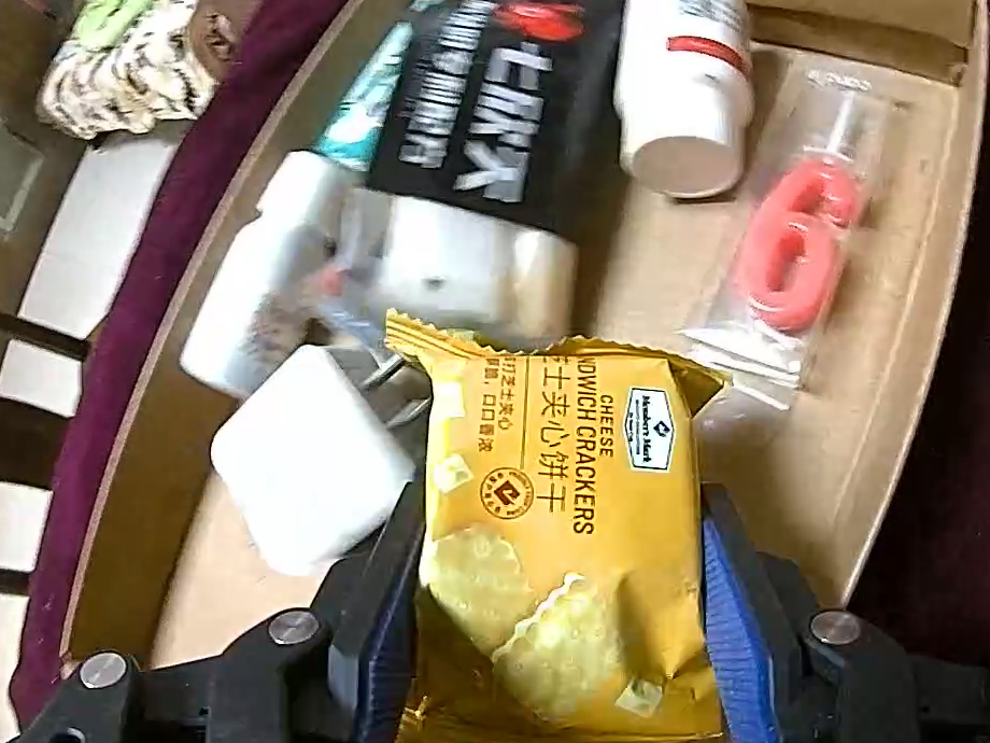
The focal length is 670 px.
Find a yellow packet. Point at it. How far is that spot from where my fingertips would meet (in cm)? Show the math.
Where the fingertips would meet: pixel (564, 521), depth ≈ 12.9 cm
Yellow packet: pixel (560, 563), depth ≈ 9.8 cm
Ahead = object depth - fingertip depth = 9.8 - 12.9 = -3.1 cm
Right of the fingertips ≈ -0.1 cm
Down from the fingertips ≈ -0.2 cm
Straight-line distance = √(ahead² + right² + down²) = √((-3.1)² + (-0.1)² + (-0.2)²) = 3.1 cm
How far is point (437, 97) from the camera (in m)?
0.16
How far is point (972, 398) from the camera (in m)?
0.13
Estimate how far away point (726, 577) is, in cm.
9.0
